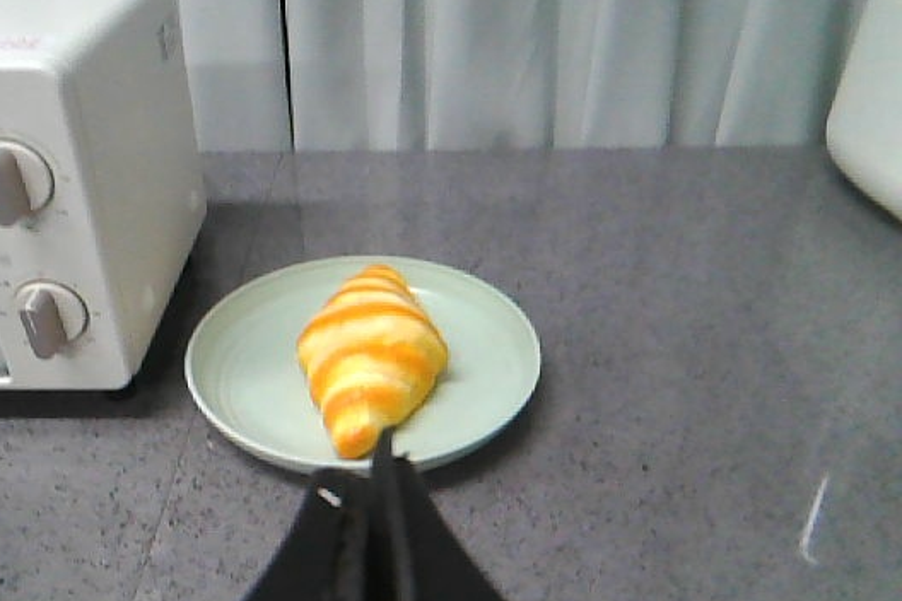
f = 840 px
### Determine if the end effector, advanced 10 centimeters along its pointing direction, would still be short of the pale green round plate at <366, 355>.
Yes.

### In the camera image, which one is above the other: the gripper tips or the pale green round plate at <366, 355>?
The pale green round plate at <366, 355>.

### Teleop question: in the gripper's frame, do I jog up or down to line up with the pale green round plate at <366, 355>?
Down.

